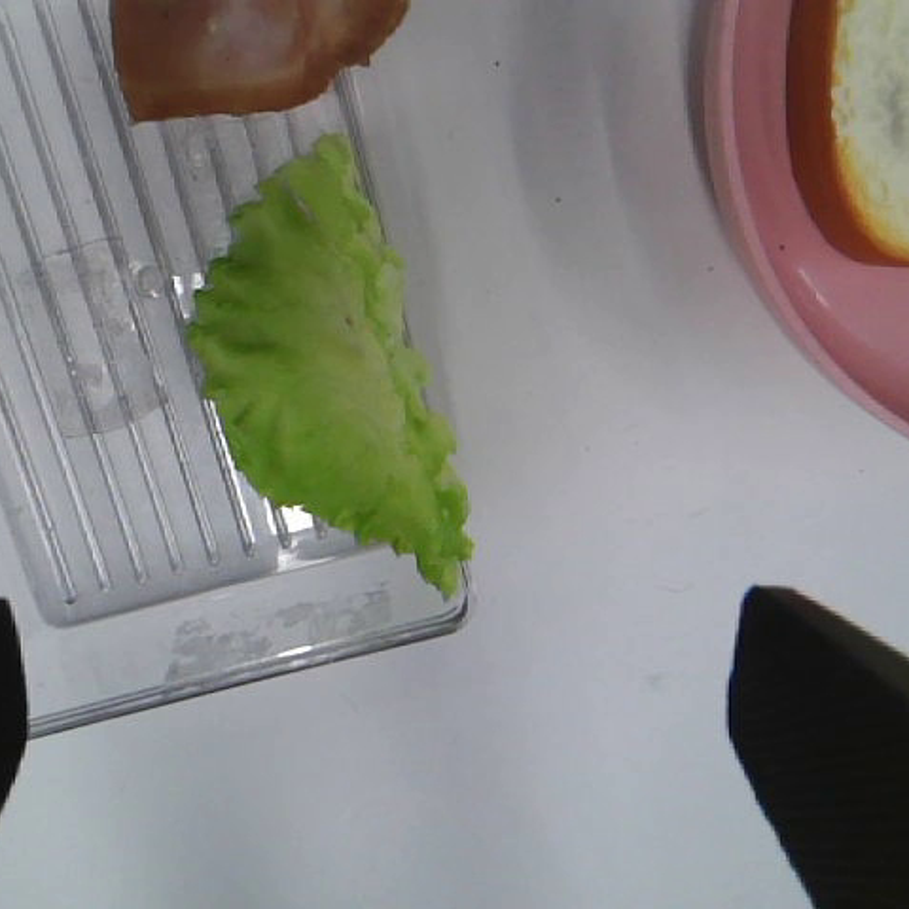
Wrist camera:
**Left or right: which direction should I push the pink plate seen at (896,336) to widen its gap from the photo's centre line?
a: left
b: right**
b: right

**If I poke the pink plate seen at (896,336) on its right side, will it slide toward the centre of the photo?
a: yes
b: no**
a: yes

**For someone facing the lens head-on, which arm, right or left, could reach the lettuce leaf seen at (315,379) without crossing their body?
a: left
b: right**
b: right

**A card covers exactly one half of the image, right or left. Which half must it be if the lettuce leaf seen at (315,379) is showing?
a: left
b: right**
b: right

